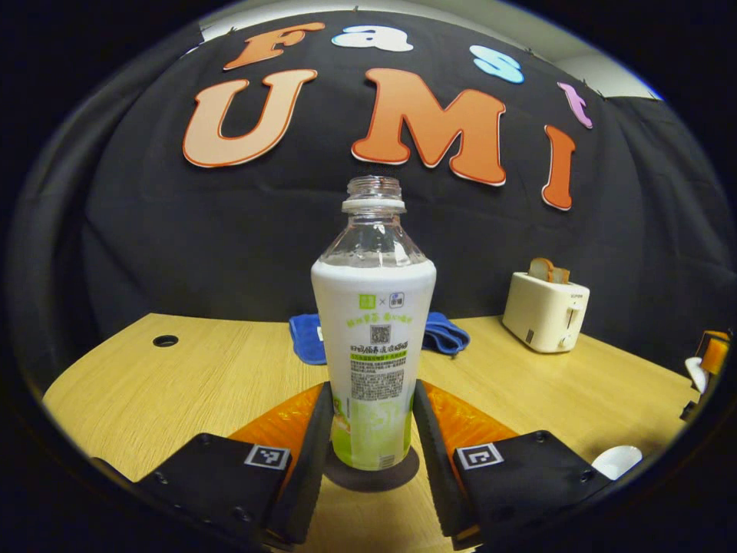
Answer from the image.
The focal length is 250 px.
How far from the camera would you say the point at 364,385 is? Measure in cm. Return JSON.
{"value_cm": 10.2}
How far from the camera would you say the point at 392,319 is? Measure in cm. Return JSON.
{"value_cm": 9.4}
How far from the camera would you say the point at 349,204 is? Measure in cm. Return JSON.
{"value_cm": 10.1}
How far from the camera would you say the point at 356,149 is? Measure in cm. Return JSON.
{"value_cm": 40.4}
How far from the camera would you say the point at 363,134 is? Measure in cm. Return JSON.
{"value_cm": 39.9}
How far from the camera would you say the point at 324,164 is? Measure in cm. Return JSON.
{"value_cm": 40.7}
